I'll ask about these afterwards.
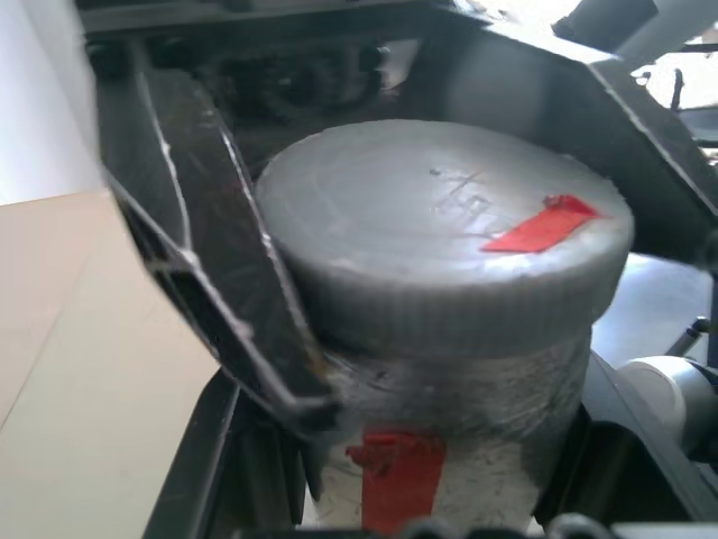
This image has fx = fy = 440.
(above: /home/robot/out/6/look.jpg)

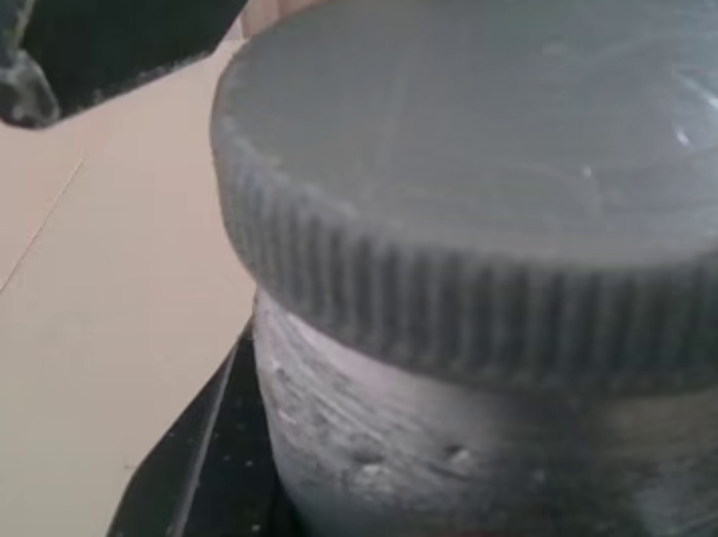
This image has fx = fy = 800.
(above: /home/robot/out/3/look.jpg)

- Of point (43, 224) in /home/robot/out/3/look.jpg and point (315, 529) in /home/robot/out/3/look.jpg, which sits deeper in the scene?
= point (43, 224) in /home/robot/out/3/look.jpg
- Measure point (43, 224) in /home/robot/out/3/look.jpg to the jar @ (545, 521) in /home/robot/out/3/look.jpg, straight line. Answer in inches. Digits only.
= 18.1
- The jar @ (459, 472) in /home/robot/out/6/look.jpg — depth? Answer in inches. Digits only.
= 2.3
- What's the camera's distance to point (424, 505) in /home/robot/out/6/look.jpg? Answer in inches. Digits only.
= 2.4
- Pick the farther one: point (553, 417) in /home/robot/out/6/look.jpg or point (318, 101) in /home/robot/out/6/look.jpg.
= point (318, 101) in /home/robot/out/6/look.jpg
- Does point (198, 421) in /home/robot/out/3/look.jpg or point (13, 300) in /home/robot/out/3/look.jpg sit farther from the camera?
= point (13, 300) in /home/robot/out/3/look.jpg
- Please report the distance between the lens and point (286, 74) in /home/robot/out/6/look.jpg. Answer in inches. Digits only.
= 3.1
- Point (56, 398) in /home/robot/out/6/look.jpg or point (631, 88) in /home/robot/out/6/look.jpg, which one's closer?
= point (631, 88) in /home/robot/out/6/look.jpg
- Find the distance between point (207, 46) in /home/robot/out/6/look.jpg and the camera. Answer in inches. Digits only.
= 2.7
